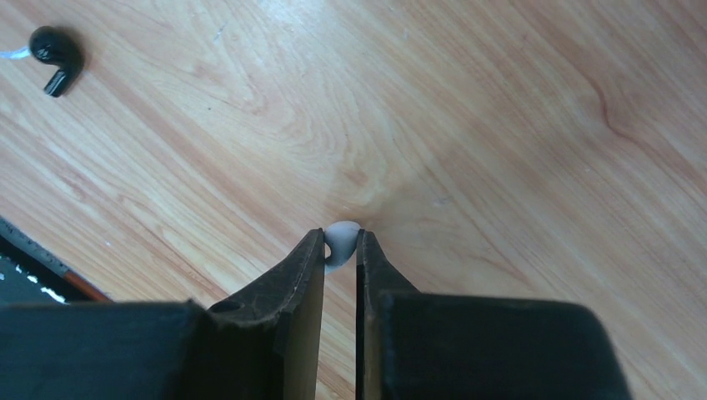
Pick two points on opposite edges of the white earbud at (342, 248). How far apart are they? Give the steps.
Actual span ≈ 1.9 cm
Edge pixels: (342, 221), (342, 266)
Span in pixels = 266 - 221 = 45 px
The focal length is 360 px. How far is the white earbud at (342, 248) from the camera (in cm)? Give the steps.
Distance = focal length * actual span / span in pixels = 360 * 1.9 / 45 = 15.2 cm
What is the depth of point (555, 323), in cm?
3.2
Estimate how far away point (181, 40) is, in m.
0.140
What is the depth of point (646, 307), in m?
0.144
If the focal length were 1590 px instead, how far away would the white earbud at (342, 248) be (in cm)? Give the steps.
Distance = focal length * actual span / span in pixels = 1590 * 1.9 / 45 = 67.1 cm
